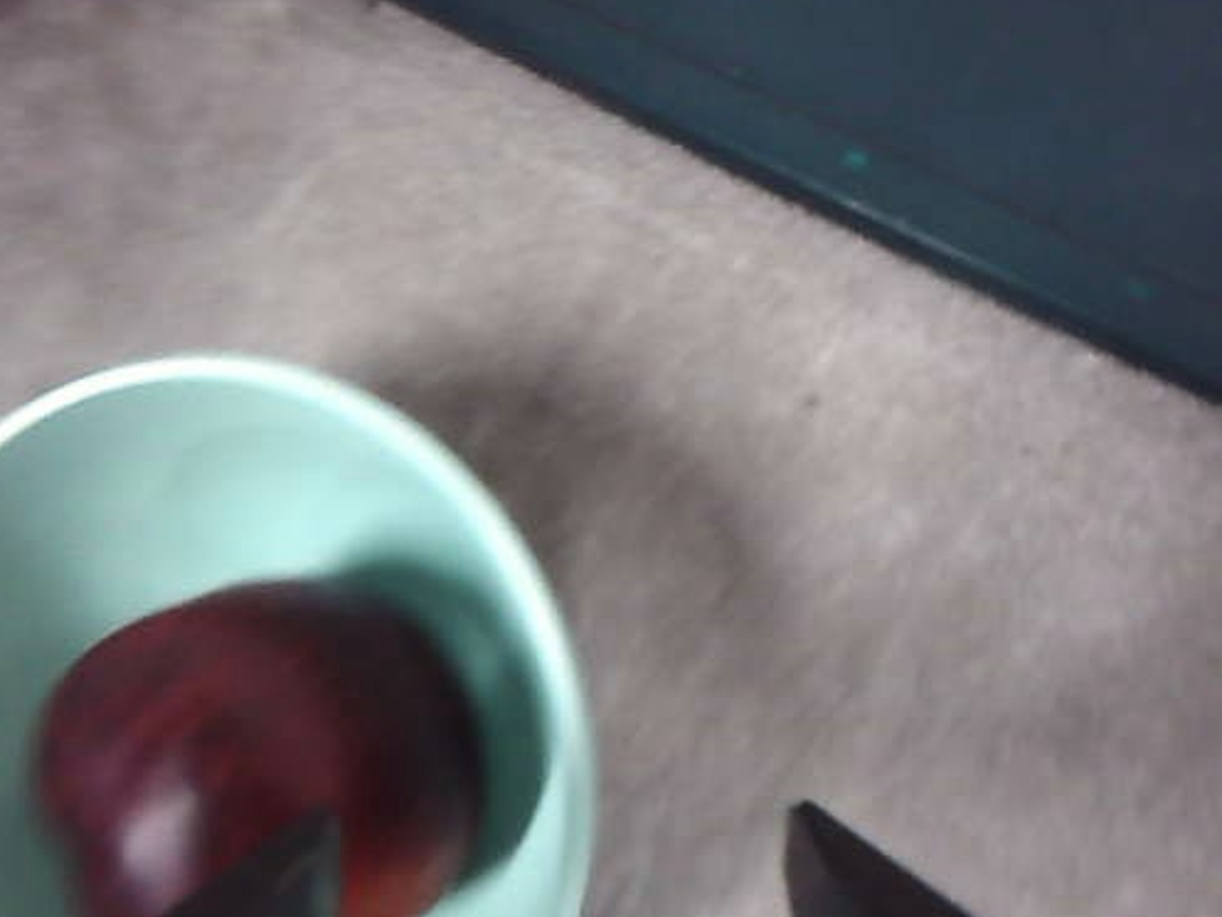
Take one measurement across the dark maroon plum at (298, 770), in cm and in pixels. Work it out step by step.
Real span ≈ 6.3 cm
Endpoints: (41, 740), (479, 791)
Apparent span = √((479 − 41)² + (791 − 740)²) = 441 px
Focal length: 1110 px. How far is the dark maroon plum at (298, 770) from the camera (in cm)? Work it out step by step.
Depth = focal length × real span ÷ apparent span = 1110 × 6.3 ÷ 441 = 15.9 cm
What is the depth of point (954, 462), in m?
0.180
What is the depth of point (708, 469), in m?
0.191
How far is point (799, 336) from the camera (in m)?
0.189
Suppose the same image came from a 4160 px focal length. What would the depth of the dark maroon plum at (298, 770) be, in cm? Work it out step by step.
Depth = focal length × real span ÷ apparent span = 4160 × 6.3 ÷ 441 = 59.4 cm
